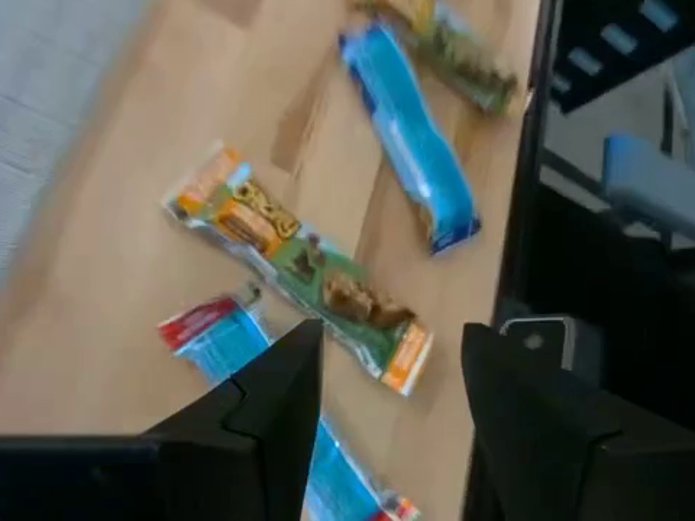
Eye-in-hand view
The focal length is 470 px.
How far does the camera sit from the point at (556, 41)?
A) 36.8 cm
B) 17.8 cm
A
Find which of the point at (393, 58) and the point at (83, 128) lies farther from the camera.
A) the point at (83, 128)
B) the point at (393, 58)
B
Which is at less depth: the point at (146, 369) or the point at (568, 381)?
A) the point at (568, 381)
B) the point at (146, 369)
A
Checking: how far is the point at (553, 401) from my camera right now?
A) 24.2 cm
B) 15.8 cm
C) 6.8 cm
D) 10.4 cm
C
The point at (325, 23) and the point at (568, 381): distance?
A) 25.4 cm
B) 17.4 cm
A
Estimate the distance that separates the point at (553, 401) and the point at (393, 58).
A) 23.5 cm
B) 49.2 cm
A
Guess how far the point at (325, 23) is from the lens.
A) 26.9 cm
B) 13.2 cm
A
